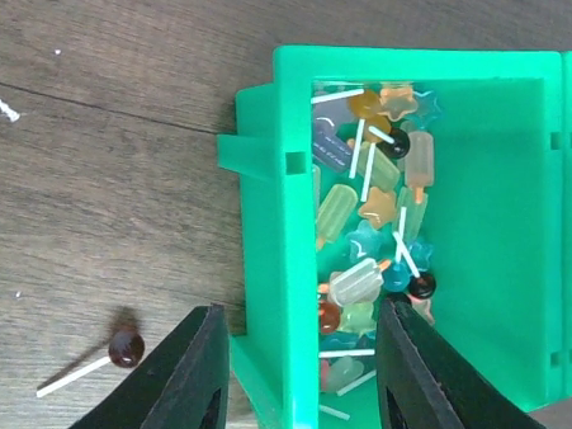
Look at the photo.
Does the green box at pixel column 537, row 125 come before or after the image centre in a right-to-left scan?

before

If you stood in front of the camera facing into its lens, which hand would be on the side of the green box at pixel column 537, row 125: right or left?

left

